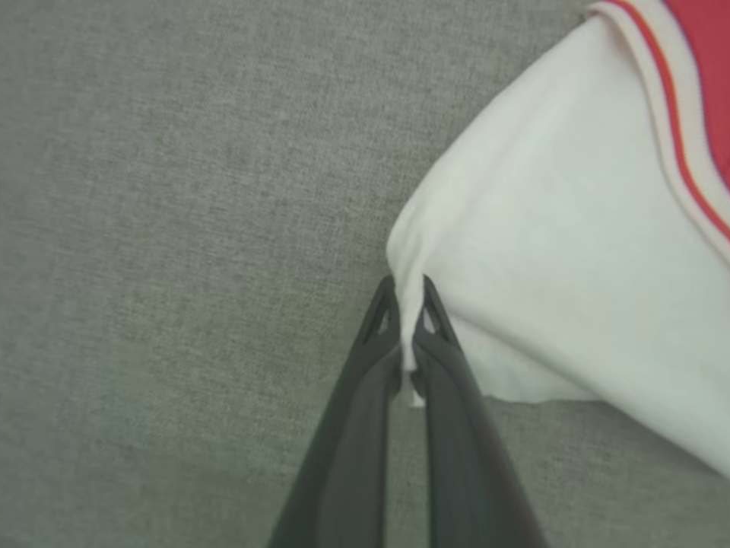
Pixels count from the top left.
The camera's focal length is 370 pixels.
Check whether the distance from the camera to the spot at x=570, y=385 exceeds 6 inches.
No.
Please report the distance between the lens and the spot at x=523, y=25. A rough figure will do.
4 inches.
i need the depth for the spot at x=147, y=345
A rough figure will do.
5 inches.
